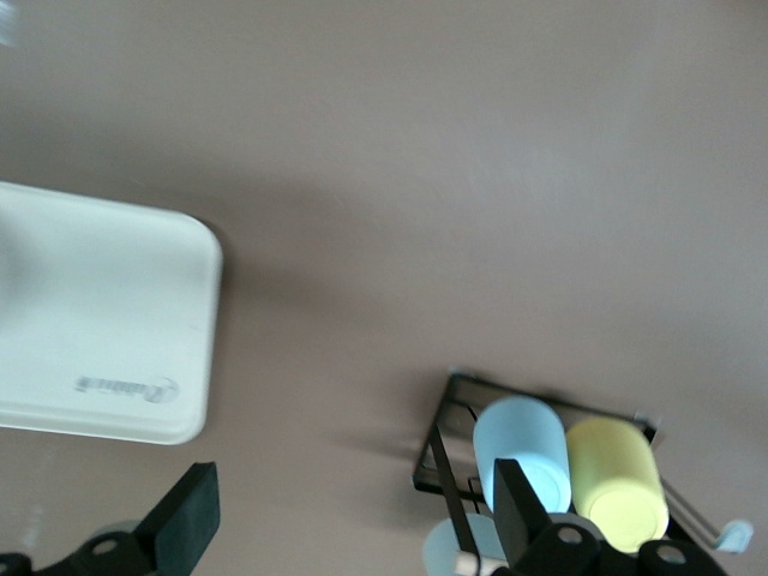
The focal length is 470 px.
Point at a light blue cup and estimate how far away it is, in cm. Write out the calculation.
Location: (519, 429)
Edges: (476, 460), (565, 451)
Size in pixels = √((565 − 476)² + (460 − 451)²) = 89 px
True size ≈ 6.9 cm
Depth = focal length × true size ÷ size in pixels = 470 × 6.9 ÷ 89 = 36.4 cm
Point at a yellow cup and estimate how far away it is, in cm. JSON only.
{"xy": [617, 489], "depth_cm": 32.4}
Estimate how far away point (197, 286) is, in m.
0.41
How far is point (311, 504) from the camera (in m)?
0.49
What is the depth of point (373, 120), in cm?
39.1
